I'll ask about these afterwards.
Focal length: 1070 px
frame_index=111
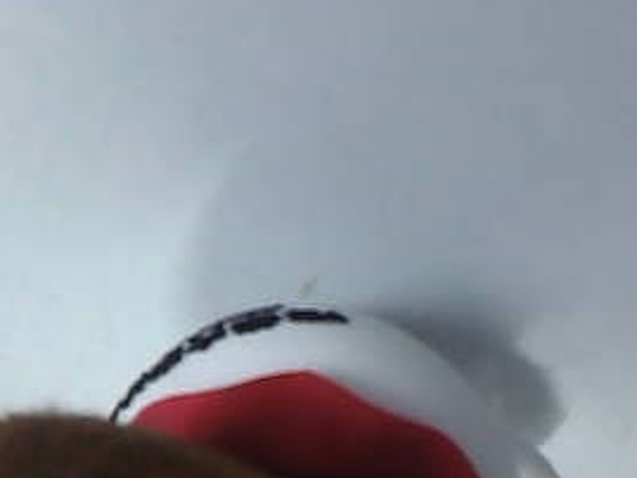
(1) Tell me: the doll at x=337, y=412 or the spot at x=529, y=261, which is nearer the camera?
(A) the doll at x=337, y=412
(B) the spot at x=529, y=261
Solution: A
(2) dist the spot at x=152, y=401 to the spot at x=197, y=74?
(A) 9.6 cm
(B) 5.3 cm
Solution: B
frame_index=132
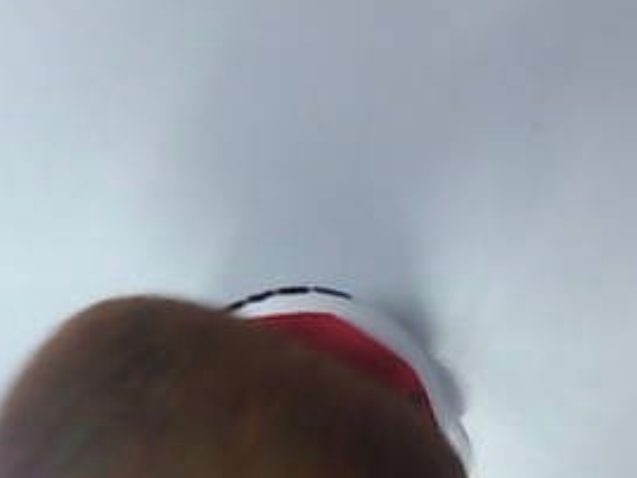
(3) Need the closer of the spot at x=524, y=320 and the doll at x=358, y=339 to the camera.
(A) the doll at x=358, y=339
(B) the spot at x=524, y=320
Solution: A
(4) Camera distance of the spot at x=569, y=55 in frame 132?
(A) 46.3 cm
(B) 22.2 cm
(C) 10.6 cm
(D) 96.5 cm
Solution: B
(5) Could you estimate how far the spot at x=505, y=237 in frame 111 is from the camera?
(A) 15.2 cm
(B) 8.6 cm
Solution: A
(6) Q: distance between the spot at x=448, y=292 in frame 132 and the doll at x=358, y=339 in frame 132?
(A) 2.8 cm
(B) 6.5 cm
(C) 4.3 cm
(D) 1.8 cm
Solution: C
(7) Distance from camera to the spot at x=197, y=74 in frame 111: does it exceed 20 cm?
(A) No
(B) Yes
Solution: A
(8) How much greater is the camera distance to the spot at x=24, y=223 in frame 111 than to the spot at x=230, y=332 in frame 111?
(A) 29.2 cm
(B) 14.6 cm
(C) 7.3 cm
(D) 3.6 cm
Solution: D
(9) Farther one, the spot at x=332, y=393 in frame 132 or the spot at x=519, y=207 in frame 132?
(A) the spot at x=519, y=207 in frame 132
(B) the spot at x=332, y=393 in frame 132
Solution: A
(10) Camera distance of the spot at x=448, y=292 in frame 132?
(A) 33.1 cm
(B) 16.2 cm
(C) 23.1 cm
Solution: C
